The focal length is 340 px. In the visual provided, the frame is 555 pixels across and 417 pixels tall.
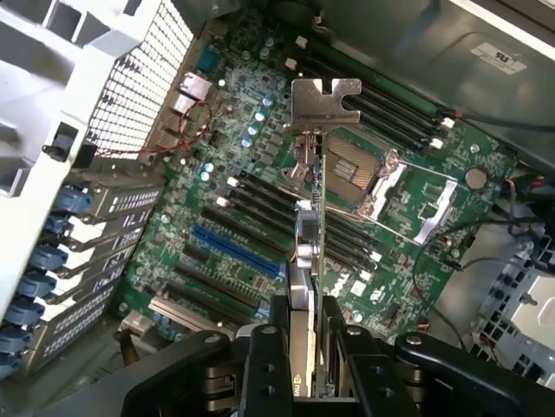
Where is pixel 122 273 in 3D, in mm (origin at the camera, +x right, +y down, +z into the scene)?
(-151, 59, 332)

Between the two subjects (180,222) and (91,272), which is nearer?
(91,272)

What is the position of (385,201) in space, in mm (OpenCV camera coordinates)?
(101, -11, 316)

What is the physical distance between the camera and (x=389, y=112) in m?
0.311

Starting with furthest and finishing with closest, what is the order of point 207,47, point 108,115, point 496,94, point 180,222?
point 180,222
point 207,47
point 496,94
point 108,115

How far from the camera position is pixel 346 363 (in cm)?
9.2

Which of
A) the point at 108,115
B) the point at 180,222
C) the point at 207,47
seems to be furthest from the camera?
the point at 180,222

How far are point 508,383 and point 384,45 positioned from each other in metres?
0.250

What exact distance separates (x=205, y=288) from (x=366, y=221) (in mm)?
169

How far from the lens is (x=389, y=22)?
0.746 ft

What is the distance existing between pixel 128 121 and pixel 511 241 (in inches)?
14.21

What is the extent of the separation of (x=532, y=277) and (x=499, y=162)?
0.117 m

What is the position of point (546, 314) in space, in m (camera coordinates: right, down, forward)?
(0.198, 0.075, 0.248)

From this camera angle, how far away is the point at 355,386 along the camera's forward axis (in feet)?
0.260

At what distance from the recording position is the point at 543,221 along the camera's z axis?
0.280m

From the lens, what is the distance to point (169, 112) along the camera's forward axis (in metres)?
0.295

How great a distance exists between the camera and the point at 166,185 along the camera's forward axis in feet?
1.066

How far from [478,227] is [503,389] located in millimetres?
281

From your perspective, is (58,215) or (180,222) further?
(180,222)

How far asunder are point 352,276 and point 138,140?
226 millimetres

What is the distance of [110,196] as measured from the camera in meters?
0.223

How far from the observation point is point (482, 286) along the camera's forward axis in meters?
0.342

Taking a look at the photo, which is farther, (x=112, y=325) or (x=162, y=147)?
(x=112, y=325)
